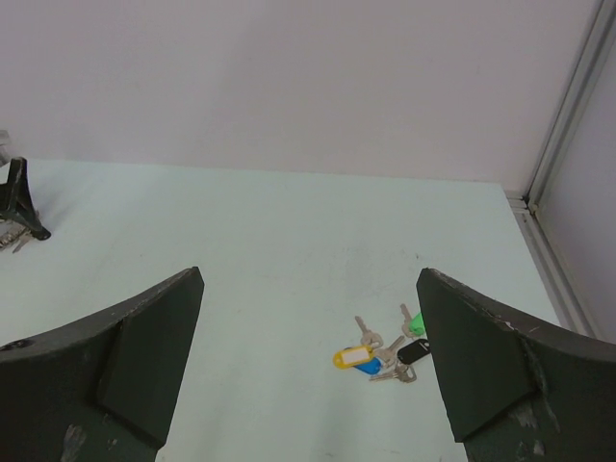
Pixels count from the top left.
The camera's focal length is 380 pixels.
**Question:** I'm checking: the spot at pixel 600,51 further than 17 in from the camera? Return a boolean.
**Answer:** true

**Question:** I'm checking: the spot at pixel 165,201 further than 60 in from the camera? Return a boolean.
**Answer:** false

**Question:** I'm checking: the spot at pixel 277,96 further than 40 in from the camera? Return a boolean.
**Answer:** false

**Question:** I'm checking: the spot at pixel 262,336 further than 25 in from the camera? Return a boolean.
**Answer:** false

